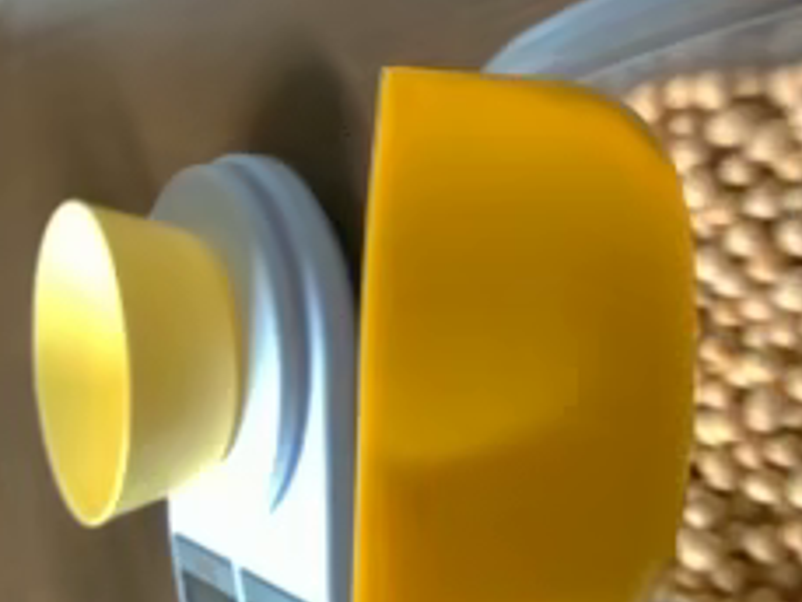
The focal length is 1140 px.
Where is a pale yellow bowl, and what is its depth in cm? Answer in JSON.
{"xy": [141, 351], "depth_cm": 37.5}
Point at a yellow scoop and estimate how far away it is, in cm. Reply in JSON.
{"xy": [530, 320], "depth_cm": 10.1}
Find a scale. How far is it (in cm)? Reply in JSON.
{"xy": [264, 509], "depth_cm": 41.4}
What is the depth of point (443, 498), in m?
0.099
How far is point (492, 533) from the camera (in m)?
0.100
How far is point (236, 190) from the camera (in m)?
0.408
